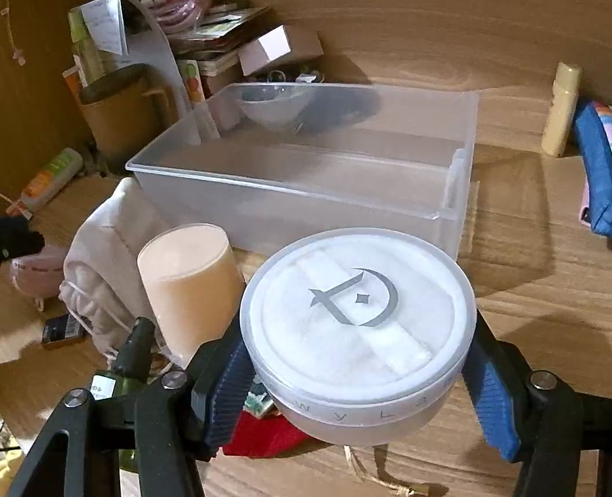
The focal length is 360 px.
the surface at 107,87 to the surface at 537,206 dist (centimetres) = 45.6
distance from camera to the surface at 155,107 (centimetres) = 37.8
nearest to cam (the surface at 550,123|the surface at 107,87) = surface at 550,123
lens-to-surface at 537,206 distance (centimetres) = 26.0
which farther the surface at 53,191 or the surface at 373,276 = surface at 53,191
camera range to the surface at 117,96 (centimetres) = 32.8
